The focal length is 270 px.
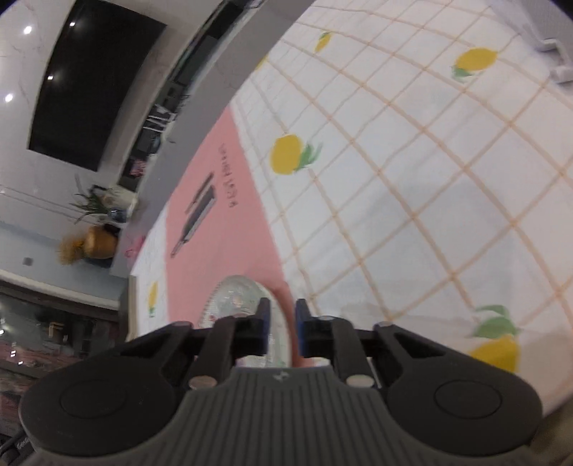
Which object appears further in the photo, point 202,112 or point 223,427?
point 202,112

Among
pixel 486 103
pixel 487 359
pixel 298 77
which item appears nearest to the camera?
pixel 487 359

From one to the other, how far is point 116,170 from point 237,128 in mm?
1890

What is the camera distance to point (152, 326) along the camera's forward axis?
0.507 m

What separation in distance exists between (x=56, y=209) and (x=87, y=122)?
3.214 feet

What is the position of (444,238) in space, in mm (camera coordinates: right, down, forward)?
(98, -2, 143)

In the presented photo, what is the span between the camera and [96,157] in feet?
5.117

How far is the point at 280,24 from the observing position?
115.0cm

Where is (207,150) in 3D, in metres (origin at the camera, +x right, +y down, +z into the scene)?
(-0.149, -0.179, 0.494)

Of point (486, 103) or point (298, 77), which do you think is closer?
point (486, 103)

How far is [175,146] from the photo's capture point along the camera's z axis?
5.152 feet

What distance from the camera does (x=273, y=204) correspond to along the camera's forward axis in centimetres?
28.2

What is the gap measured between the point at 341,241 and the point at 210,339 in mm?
146

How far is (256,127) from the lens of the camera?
1.182 ft

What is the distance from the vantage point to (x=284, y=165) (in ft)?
0.934

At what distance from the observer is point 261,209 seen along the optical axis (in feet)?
0.970

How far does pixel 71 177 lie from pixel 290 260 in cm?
227.4

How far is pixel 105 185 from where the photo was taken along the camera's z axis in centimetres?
183.0

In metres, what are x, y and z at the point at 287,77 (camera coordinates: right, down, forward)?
(0.006, -0.235, 0.337)

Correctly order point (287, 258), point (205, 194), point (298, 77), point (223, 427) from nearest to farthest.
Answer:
1. point (223, 427)
2. point (287, 258)
3. point (298, 77)
4. point (205, 194)

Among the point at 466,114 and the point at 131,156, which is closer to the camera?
the point at 466,114

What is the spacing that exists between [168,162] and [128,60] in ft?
2.533

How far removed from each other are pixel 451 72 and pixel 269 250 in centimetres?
23.7
